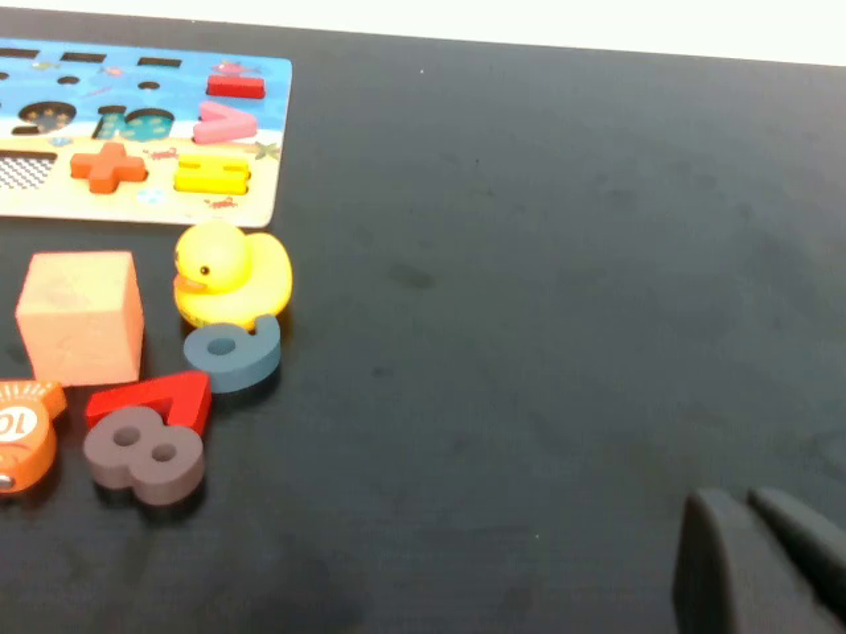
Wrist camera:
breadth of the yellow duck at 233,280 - 43 millimetres
